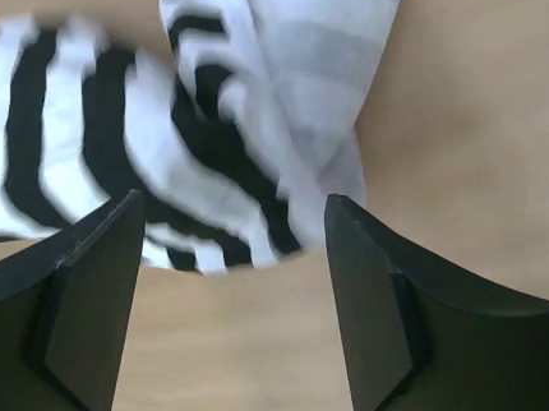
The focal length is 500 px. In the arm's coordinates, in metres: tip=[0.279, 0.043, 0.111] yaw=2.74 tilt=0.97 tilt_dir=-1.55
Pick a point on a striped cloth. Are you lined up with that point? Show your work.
Striped cloth: pixel (10, 127)
Going straight down, the gripper lands at: (300, 189)
Offset right in the picture ≈ -0.132 m
Offset up in the picture ≈ 0.024 m
Picture right, in the arm's axes = (cos(yaw), sin(yaw)) = (cos(2.74), sin(2.74)) = (-0.920, 0.391)
Picture up, in the arm's axes = (-sin(yaw), cos(yaw)) = (-0.391, -0.920)
Move = offset right × picture right + offset up × picture up = -0.132 × (-0.920, 0.391) + 0.024 × (-0.391, -0.920) = (0.112, -0.074) m
Goal = tip + move = (0.279, 0.043) + (0.112, -0.074) = (0.391, -0.031) m
Distance to move = √(0.112² + (-0.074)²) = 0.134 m
Lined up (within 0.02 m)? 0.134 ≥ 0.02, so no
